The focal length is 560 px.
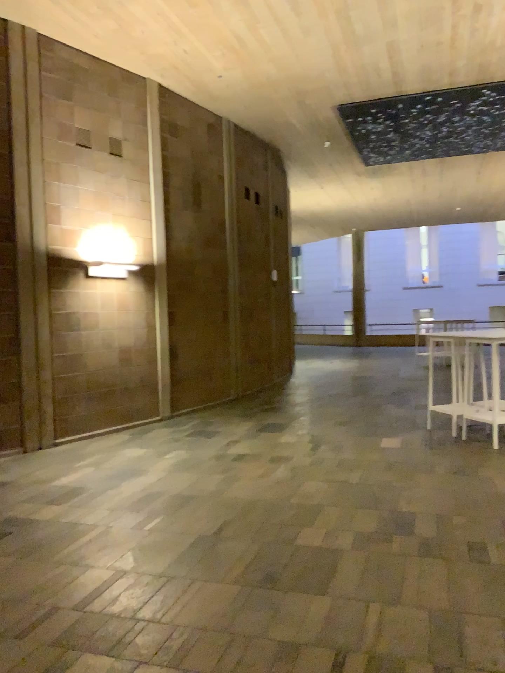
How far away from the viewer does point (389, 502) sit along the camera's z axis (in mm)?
4191

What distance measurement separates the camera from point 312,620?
104 inches

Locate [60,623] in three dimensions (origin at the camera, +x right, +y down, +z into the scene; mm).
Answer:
(-920, 1417, 2705)

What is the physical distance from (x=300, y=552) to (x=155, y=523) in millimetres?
1104

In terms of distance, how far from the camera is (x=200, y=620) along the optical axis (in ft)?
8.79

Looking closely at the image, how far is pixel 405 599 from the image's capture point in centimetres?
281

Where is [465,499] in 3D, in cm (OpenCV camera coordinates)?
(160, 127, 419)

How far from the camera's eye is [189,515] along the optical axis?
4.06 meters

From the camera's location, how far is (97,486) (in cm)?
481

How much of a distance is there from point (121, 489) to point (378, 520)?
2148 mm

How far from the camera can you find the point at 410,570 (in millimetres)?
3107

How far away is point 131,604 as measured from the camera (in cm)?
285

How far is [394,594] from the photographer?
286cm

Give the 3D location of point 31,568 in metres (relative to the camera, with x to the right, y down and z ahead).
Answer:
(-1.30, 1.42, 3.33)
